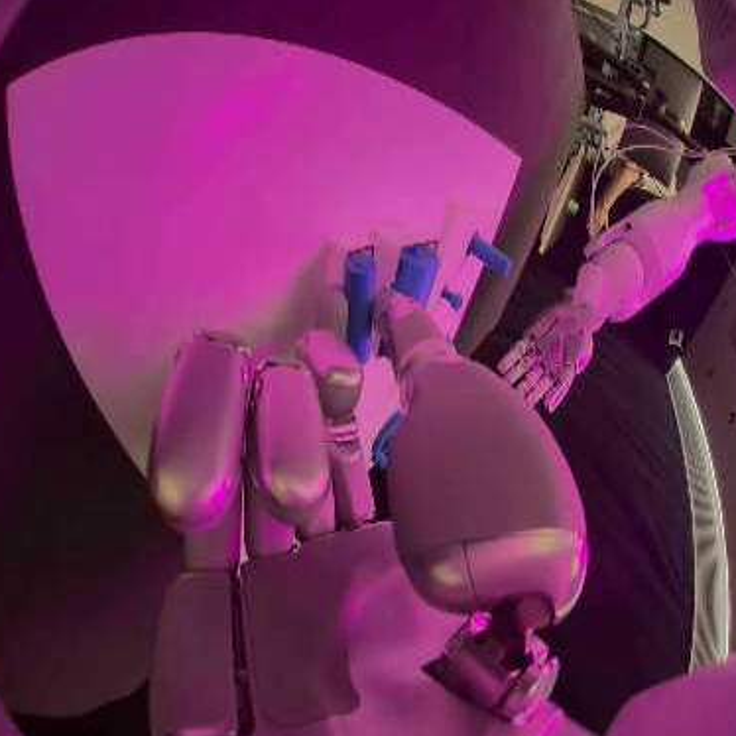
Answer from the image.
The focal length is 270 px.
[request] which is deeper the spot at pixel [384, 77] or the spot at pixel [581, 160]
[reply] the spot at pixel [581, 160]
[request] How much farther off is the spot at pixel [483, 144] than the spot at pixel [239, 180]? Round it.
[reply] 10 cm
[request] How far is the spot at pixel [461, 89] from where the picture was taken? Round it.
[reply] 13 cm
